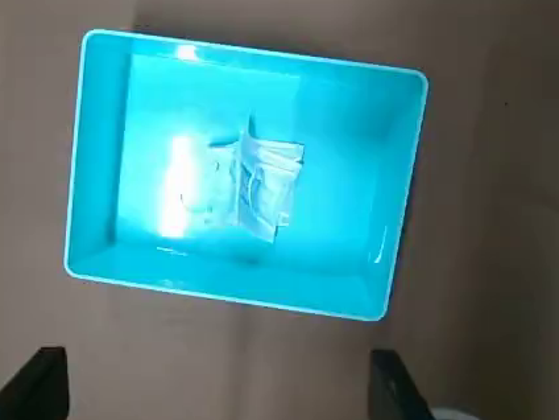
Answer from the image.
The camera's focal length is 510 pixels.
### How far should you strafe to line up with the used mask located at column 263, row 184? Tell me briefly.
17 millimeters right, approximately.

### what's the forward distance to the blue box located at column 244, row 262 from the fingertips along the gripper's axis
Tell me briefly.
Approx. 436 millimeters.

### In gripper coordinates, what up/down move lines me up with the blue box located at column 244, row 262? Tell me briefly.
Shift 88 millimeters down.

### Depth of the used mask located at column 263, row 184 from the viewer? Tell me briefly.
582 millimeters, roughly.

